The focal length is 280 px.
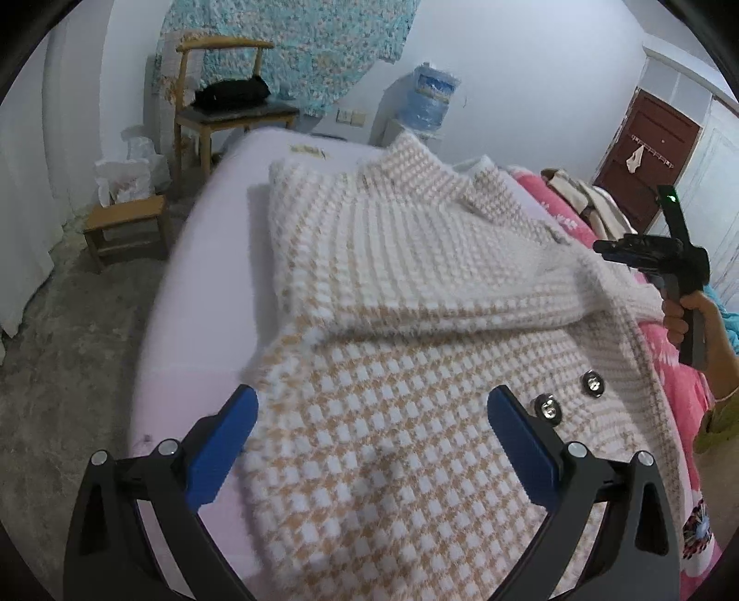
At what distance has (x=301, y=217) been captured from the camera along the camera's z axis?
7.81 inches

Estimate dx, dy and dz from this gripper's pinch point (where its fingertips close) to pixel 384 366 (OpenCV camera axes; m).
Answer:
(0.008, -0.004, 0.028)

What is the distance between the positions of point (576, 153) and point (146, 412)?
2907 millimetres

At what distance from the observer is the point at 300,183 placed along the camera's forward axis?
0.234 m

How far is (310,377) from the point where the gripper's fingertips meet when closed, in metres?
0.030

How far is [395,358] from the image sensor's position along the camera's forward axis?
0.164m

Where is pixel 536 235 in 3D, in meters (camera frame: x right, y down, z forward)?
(0.255, -0.116, 0.368)

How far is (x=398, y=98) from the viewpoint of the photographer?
1331mm

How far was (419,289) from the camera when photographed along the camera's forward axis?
18.5cm

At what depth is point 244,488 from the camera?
0.341 ft

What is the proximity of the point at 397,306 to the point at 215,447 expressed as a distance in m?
0.122

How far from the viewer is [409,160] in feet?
1.071

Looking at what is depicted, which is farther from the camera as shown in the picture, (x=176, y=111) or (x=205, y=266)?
(x=176, y=111)

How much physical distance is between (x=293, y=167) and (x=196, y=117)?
2.613ft

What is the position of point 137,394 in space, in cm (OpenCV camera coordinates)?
(-13.9, 4.9, 12.2)

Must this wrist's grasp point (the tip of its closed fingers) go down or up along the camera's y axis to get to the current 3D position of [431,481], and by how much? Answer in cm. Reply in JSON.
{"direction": "down", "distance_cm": 5.0}

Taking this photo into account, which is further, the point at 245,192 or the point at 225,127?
the point at 225,127

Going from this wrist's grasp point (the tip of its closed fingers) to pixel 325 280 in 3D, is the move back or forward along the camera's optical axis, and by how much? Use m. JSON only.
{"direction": "forward", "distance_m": 0.032}

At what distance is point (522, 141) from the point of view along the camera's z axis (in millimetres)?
1577

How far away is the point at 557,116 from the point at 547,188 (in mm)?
1804

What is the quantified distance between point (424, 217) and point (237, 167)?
230 mm

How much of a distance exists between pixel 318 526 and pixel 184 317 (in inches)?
5.49

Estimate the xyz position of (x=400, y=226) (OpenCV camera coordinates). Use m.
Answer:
(0.029, -0.078, 0.254)

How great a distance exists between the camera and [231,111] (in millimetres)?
698

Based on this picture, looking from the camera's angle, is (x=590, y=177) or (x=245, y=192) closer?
(x=245, y=192)

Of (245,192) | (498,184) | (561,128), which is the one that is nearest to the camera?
(245,192)

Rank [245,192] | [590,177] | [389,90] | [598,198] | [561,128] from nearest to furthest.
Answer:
[245,192] < [598,198] < [389,90] < [561,128] < [590,177]
